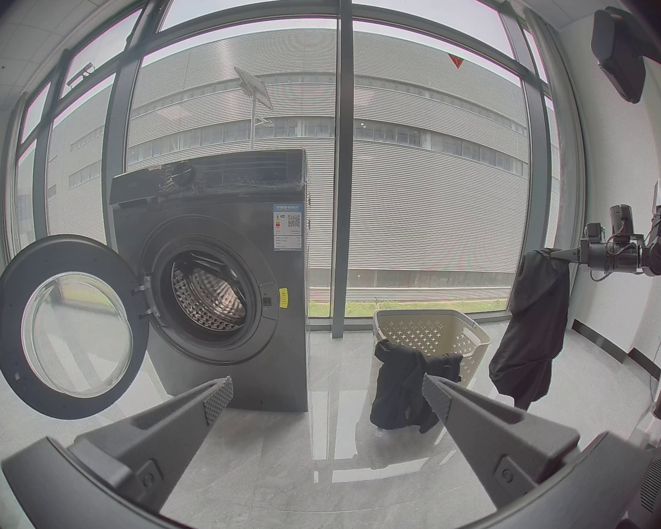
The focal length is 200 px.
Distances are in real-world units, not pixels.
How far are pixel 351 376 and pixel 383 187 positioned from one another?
97.6cm

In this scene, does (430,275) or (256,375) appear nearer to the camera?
(256,375)

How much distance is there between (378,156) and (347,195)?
32.1cm

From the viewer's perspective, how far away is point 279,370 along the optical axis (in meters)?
0.563

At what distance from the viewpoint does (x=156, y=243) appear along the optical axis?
44.7 cm

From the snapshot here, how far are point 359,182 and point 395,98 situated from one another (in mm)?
542

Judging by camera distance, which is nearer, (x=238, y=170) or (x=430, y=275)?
(x=238, y=170)

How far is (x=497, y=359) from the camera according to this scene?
37.3 cm

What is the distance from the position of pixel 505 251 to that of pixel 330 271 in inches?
51.19

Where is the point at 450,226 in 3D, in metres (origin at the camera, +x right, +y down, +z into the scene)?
(0.745, -0.244, 1.151)

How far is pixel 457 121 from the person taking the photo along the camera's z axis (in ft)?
3.186

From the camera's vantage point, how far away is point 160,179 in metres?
0.401

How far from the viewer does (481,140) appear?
39.68 inches

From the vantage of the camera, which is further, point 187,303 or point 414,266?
point 414,266

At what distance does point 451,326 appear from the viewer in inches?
28.83

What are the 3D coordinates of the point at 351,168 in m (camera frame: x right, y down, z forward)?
(0.101, -0.455, 0.918)

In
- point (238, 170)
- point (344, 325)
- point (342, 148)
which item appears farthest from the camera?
point (344, 325)

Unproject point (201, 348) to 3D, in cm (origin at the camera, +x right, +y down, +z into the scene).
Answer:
(-40.5, 25.8, 53.3)

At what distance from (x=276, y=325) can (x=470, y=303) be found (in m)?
1.424

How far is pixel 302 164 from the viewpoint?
1.401ft

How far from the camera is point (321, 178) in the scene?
3.393 feet

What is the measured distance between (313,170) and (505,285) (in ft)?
5.336

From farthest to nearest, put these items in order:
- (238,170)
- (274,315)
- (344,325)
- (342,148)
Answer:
(344,325) → (342,148) → (274,315) → (238,170)
